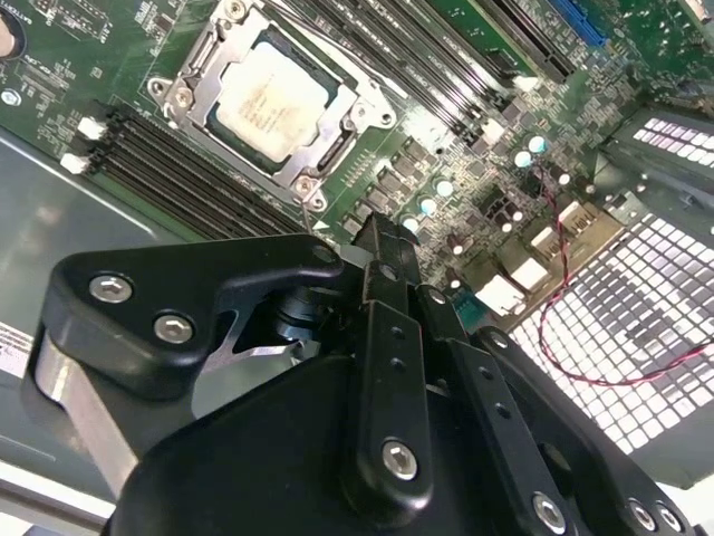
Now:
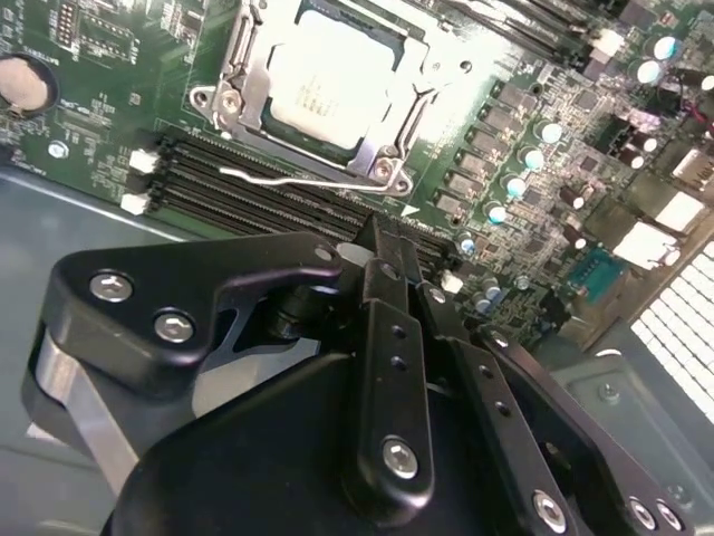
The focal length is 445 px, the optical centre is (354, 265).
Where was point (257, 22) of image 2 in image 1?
[219, 39]
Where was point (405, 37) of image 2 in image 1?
[340, 83]
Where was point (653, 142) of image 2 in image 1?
[519, 214]
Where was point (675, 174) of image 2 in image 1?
[533, 244]
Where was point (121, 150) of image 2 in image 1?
[72, 113]
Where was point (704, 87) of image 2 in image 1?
[561, 182]
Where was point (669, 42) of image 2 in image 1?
[540, 141]
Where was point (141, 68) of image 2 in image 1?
[108, 48]
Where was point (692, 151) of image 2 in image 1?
[546, 228]
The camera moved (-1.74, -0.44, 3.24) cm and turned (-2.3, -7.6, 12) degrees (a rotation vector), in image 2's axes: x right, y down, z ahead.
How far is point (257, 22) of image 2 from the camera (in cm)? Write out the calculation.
In image 1: (219, 39)
Lens distortion: small
With the camera's turn undone = (219, 39) rotated by (2.3, 7.6, -12) degrees = (234, 52)
Parallax in y = 52 - 22 = 30 px
Pixels from centre = 52 - 265 = -213 px
Depth = (focal length * move down - pixels from centre * move ahead) / parallax = (445 * (-0.44) - (-213) * 3.24) / 30 = (-195.8 - (-690.12)) / 30 = 494.32 / 30 = 16.5 cm
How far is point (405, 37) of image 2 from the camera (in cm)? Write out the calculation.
In image 1: (340, 83)
Lens distortion: small
With the camera's turn undone = (340, 83) rotated by (2.3, 7.6, -12) degrees = (359, 63)
Parallax in x = 359 - 405 = -46 px
Pixels from centre = 359 - 354 = 5 px
Depth = (focal length * move right - pixels from centre * move ahead) / parallax = (445 * (-1.74) - 5 * 3.24) / (-46) = (-774.3 - 16.2) / (-46) = -790.5 / (-46) = 17.2 cm
